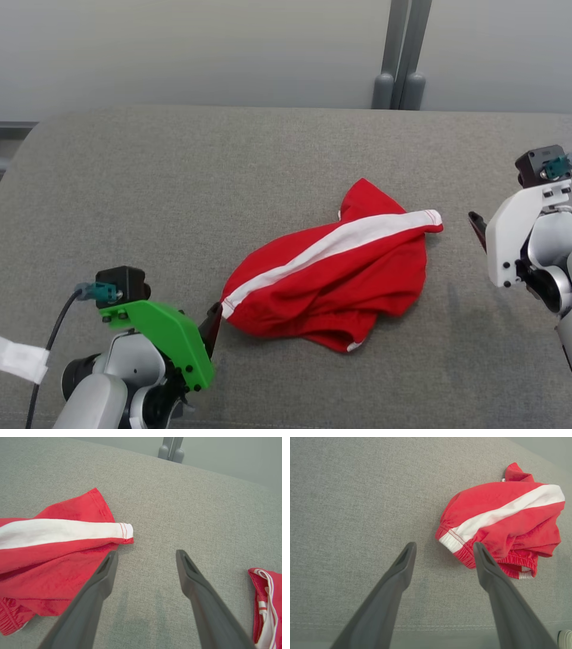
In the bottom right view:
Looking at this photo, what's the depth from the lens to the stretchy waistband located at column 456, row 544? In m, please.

0.144 m

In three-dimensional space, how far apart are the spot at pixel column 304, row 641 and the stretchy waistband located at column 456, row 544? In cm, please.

19.9 cm

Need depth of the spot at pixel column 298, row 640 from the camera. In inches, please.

6.2 in

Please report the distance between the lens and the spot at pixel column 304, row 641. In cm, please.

16.0 cm

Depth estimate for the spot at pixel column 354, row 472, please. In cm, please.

20.0 cm

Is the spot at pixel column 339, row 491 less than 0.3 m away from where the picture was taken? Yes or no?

Yes

